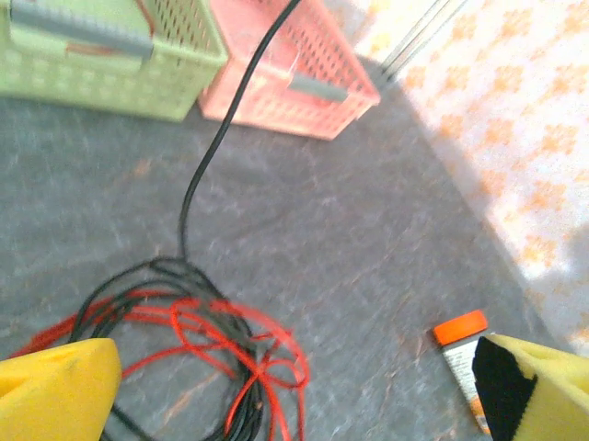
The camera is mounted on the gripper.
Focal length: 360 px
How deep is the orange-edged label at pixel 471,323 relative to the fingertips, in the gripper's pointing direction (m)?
0.209 m

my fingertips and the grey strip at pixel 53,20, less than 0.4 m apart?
yes

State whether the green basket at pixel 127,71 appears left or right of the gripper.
left

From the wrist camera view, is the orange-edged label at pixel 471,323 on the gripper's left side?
no

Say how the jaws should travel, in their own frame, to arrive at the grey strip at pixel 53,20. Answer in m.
left 0.145 m, then up 0.087 m, then forward 0.174 m

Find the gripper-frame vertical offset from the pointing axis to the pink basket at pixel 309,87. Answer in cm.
up 3.5 cm

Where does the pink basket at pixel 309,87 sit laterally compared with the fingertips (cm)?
right 1.3 cm

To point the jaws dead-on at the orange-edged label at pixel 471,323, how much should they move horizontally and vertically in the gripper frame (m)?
right 0.175 m, then down 0.174 m

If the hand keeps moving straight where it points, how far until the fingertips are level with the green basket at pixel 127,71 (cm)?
22.1 cm

